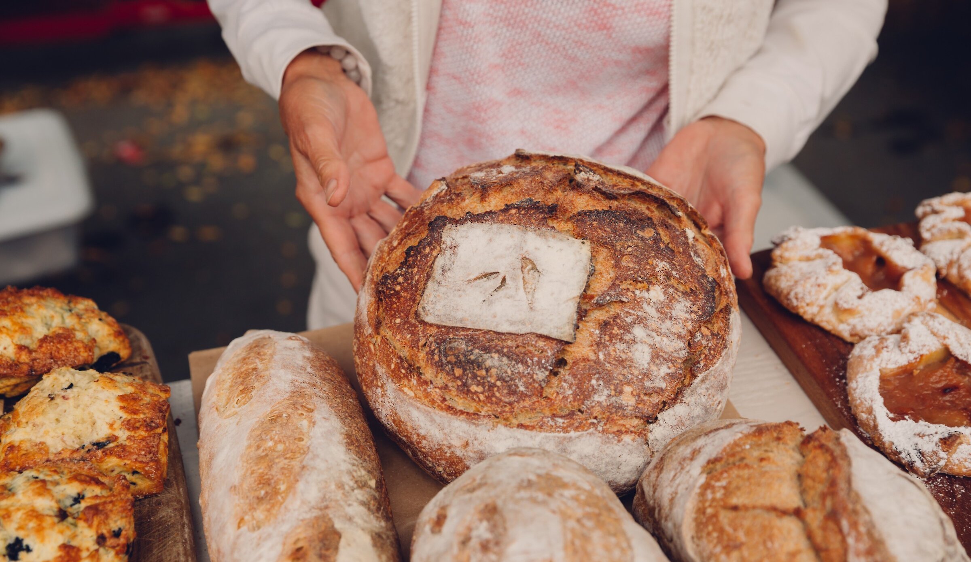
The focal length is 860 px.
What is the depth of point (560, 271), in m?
0.588
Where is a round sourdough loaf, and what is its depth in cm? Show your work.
Location: (547, 318)
Endpoints: (357, 330), (736, 306)
Size in pixels = sqrt((736 - 357)^2 + (330 - 306)^2) = 380 px
Real size ≈ 26.0 cm
Distance = focal length * real size / size in pixels = 860 * 26.0 / 380 = 58.8 cm
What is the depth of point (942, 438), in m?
0.602
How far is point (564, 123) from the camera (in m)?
0.835
